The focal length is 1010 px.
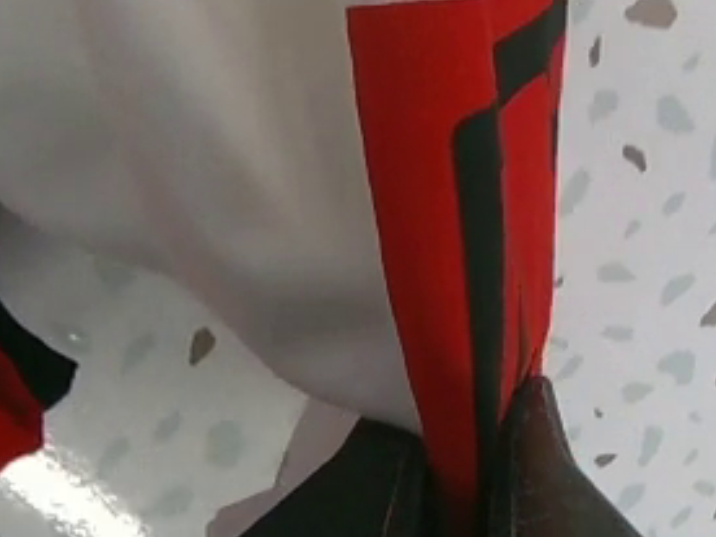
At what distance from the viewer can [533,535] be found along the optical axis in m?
0.086

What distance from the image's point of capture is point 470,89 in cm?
8.9

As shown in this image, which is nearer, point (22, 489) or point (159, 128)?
point (159, 128)

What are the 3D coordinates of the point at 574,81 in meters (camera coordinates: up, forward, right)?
(0.065, 0.343, 0.075)

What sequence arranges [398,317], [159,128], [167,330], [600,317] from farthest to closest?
[600,317], [167,330], [159,128], [398,317]

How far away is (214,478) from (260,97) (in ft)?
0.803

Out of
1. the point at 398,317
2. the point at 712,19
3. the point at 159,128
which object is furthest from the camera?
the point at 712,19

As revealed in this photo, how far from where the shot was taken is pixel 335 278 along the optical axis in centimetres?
13.1

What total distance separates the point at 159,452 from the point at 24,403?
0.115 metres

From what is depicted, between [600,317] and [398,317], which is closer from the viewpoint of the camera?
[398,317]

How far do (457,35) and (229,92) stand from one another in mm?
41

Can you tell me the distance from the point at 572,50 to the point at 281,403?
154 mm

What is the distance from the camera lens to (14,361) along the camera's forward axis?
9.40 inches

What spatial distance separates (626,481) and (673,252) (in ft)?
0.335

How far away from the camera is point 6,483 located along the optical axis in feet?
1.058

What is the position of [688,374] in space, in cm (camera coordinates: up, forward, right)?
(-4.5, 41.0, 13.8)

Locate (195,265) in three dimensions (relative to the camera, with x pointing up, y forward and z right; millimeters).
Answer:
(0, 132, -20)

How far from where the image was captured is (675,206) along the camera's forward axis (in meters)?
0.377

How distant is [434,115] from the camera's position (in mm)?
89

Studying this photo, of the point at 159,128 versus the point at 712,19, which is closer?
the point at 159,128

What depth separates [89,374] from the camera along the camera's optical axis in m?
0.319

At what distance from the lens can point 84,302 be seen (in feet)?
1.020
